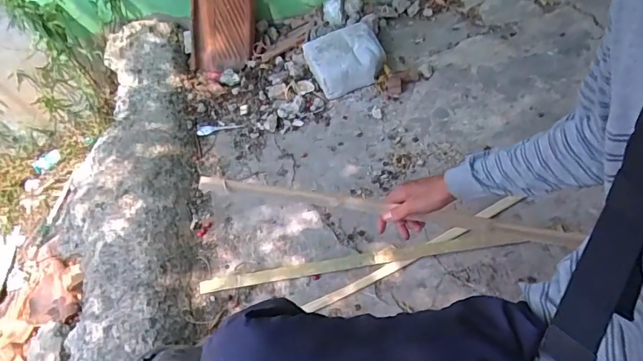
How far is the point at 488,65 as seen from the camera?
1.456 metres

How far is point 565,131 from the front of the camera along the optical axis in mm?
611

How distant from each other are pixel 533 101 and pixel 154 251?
1.100m

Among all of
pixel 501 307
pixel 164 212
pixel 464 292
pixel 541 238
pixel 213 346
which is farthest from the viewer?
pixel 164 212

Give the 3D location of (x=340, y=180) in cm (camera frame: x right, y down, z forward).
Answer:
(5.2, 0.1, 127.7)

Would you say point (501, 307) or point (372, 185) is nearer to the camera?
point (501, 307)

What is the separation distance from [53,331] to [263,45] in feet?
3.799

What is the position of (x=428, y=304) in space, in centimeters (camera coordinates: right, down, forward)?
(23.5, 27.2, 101.6)

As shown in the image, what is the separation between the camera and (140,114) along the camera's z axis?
1.464 m

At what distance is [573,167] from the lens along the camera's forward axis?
606 millimetres

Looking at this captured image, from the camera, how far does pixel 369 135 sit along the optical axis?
4.476 ft

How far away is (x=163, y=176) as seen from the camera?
131.1 centimetres

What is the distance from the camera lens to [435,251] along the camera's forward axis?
1068 millimetres

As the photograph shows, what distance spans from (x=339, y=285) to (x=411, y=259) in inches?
6.97

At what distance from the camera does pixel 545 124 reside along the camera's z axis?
1264 mm

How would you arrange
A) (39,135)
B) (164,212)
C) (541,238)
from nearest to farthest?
(541,238), (164,212), (39,135)

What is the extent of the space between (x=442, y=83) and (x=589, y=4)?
56.5 centimetres

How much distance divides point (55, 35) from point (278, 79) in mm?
748

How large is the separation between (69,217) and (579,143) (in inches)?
49.88

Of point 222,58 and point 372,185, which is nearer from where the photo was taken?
point 372,185

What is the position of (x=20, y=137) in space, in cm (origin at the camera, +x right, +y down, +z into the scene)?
(-136.5, -19.3, 209.5)

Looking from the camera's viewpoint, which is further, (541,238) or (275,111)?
(275,111)

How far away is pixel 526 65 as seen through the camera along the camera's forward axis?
143.1cm
